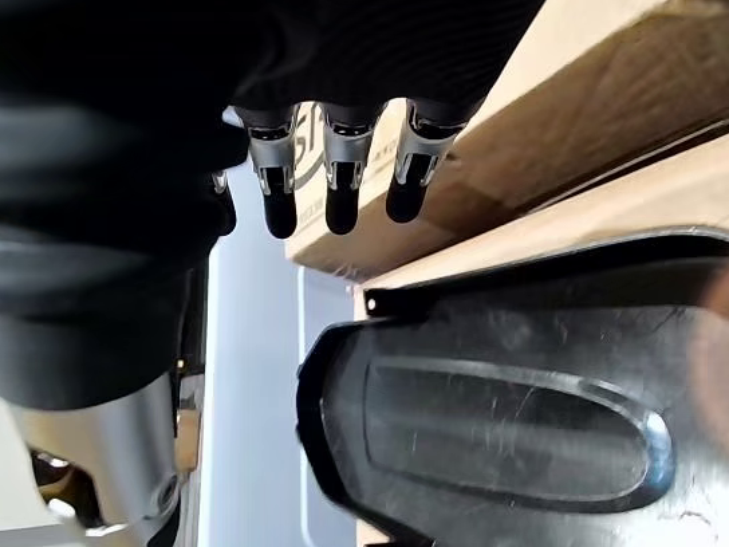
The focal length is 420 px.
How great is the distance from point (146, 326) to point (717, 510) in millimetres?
215

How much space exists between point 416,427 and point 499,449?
5.9cm

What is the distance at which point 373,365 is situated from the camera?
31.9 centimetres

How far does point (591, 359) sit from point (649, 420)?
0.034 metres

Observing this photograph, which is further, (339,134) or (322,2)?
(339,134)

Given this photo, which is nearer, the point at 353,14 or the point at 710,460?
the point at 353,14

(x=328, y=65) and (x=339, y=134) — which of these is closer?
(x=328, y=65)

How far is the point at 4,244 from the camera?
48 mm

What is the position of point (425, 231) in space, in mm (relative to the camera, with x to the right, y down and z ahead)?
(49, -34, 357)

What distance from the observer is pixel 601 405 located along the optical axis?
208 mm

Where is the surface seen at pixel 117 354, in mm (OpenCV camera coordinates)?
(-37, 12, 59)

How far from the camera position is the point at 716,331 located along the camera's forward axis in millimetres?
183

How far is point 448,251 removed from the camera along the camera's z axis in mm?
342

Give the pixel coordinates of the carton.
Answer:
[610, 103]

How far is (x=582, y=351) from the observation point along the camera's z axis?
220 mm

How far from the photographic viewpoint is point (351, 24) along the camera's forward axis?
69 millimetres

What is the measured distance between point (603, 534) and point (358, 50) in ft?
0.728

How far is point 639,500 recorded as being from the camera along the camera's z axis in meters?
0.187
